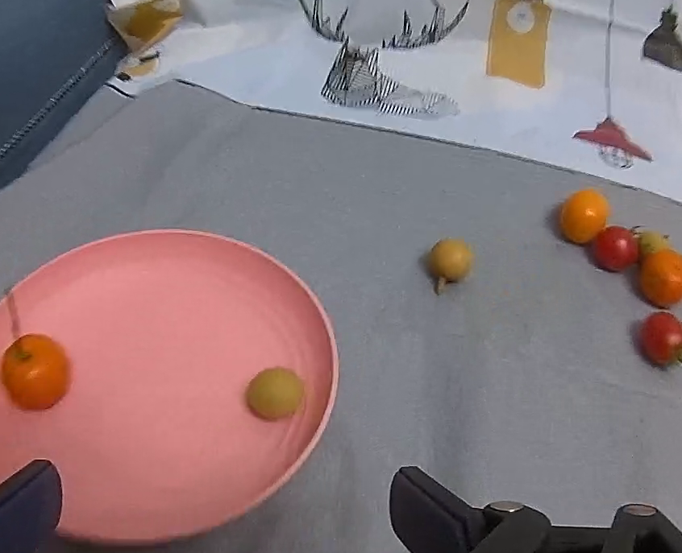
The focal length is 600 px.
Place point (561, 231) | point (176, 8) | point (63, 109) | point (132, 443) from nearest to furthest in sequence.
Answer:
point (132, 443)
point (561, 231)
point (63, 109)
point (176, 8)

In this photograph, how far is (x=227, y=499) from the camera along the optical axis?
0.853 ft

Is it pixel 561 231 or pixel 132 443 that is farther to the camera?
pixel 561 231

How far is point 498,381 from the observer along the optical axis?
1.086 ft

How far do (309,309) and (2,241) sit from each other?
213 mm

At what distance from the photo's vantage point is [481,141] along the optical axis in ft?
1.65

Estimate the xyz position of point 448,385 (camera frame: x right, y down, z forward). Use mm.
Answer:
(60, 59, 327)

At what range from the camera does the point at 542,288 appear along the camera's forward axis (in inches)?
15.22

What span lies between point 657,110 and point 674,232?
179 mm

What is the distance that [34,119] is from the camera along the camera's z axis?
0.45m

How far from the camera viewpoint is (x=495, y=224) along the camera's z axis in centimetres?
43.0

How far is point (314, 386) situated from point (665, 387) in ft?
0.73

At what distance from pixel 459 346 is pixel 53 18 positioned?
0.43 m

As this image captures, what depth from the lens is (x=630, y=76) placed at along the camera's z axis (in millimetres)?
561

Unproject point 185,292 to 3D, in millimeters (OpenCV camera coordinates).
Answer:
(-92, 9, 348)

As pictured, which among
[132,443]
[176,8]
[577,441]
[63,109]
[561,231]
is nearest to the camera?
[132,443]

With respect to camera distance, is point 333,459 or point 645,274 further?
point 645,274

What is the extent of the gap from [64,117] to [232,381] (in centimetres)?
33.0

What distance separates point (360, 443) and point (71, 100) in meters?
0.41

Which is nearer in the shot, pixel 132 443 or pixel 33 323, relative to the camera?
pixel 132 443

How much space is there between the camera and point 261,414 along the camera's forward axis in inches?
11.63

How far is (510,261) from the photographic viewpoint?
1.327ft

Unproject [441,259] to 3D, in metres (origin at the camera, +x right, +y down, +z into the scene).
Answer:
(0.064, -0.011, 0.383)
